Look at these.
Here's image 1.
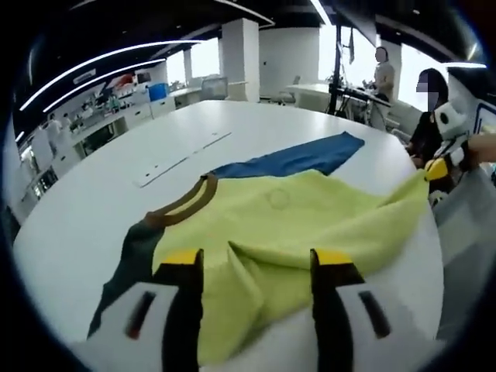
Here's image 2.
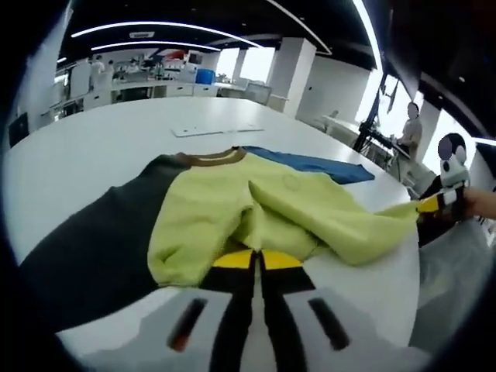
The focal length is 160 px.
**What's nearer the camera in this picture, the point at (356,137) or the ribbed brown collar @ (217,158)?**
the ribbed brown collar @ (217,158)

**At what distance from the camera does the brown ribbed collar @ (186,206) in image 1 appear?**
22 cm

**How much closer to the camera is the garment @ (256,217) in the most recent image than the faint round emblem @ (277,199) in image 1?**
6 cm

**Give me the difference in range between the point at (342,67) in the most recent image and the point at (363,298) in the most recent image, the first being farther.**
328 cm

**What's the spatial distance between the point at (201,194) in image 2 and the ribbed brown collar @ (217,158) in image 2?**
11 cm

